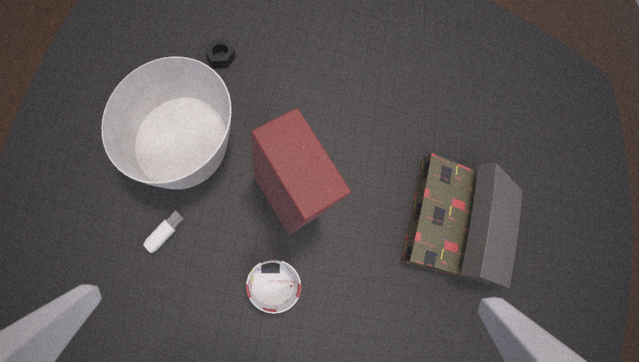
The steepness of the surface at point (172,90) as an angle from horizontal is 81°.
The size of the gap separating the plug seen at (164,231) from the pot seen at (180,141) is 2.3 centimeters.
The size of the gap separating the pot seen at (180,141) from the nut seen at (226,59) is 4.3 centimeters.
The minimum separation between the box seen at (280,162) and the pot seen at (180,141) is 3.0 centimeters.
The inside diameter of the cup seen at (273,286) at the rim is 5.0 centimeters.
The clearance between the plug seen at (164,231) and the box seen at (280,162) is 8.9 centimeters.
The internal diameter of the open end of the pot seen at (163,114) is 12.9 centimeters.
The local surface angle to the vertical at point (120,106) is 7°.
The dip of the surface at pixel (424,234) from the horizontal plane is 0°.
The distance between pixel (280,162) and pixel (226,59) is 21.0 centimeters.
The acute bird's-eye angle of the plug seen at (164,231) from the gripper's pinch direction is 48°.
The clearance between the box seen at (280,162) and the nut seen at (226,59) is 13.9 centimeters.
